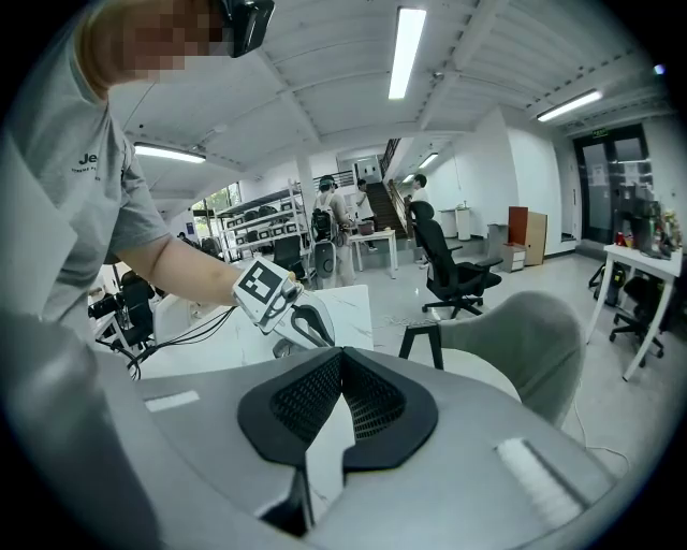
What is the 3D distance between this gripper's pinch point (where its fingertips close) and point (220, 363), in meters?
0.451

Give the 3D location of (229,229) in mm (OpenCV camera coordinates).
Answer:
(-2644, -886, 3223)

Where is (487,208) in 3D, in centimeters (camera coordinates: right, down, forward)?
(301.0, -124.1, 265.0)

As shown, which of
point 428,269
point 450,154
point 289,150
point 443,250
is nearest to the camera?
point 443,250

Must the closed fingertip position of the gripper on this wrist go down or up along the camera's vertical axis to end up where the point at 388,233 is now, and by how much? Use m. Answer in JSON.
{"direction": "up", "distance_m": 0.623}

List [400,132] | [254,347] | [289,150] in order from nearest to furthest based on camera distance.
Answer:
[254,347] → [400,132] → [289,150]

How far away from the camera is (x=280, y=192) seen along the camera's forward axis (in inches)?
110.55

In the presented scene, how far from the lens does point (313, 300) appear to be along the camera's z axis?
28.3cm

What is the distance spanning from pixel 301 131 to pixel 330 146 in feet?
2.154

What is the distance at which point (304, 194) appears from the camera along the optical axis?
317.8cm

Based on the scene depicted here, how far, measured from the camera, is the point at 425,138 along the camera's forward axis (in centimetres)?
280.2

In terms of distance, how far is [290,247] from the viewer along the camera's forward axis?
236.6 cm

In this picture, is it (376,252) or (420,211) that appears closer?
(420,211)

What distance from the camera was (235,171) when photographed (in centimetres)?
296.8

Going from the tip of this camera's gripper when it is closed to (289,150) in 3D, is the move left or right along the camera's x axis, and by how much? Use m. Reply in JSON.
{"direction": "left", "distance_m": 1.175}

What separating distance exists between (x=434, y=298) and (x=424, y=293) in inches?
6.91

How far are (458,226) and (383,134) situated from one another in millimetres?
2652

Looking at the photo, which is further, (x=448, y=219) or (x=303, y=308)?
(x=448, y=219)

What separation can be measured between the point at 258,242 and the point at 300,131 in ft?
7.712

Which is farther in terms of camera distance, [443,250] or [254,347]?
[443,250]

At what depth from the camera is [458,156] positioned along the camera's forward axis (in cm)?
309.9

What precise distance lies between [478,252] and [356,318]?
3.932m

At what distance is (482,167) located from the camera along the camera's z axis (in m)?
2.453

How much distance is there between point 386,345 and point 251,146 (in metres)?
3.960

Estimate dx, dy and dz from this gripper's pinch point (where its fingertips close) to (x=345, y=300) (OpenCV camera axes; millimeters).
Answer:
(9, 61, 463)

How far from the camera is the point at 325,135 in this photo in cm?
277.8

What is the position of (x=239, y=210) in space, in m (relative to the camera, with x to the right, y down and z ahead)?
(-2.418, -1.340, 3.267)
